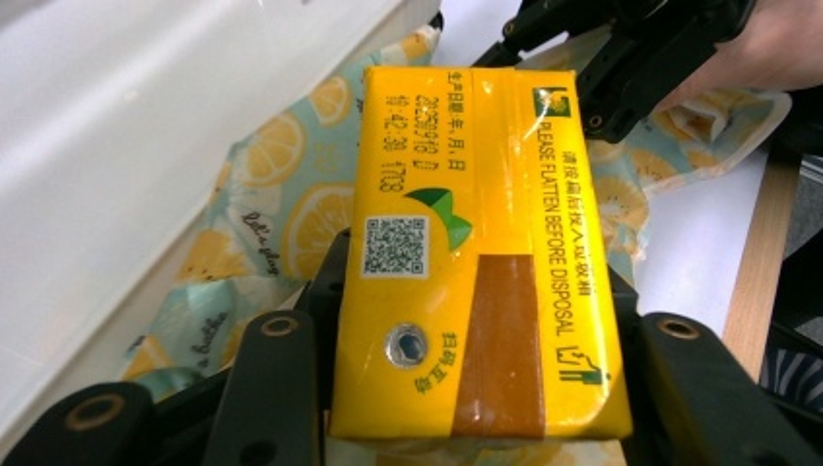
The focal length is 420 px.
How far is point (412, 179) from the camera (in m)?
0.08
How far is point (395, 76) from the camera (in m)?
0.09
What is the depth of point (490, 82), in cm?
9.0
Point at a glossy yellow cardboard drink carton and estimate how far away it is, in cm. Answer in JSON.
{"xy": [478, 344], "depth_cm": 6.9}
